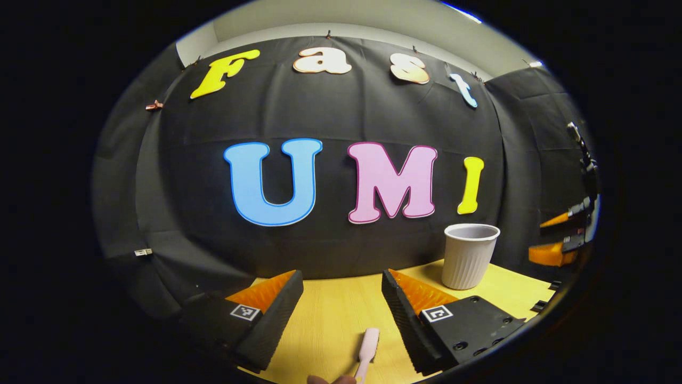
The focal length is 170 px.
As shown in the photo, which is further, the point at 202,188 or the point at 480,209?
the point at 480,209

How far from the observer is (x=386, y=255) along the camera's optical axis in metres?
0.67

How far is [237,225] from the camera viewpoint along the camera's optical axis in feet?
1.80

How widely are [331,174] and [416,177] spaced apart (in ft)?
1.11

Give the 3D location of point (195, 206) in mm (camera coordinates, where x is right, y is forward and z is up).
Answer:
(-592, 506, -51)

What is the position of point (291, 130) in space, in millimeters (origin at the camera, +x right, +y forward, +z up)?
(-173, 539, 254)

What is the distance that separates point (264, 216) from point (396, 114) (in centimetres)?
66.6

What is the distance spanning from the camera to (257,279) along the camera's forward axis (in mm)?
597

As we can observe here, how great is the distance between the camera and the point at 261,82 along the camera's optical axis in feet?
1.61

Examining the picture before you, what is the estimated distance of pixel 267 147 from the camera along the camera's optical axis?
53.2 cm

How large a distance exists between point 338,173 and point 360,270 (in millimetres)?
468

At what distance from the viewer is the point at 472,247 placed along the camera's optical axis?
43.8cm

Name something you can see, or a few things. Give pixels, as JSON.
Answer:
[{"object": "broom", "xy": [367, 346]}]

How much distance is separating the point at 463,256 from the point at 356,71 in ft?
3.06

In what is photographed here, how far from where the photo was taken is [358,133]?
57.4 cm

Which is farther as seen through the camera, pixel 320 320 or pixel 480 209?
pixel 480 209

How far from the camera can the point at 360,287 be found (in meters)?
0.61
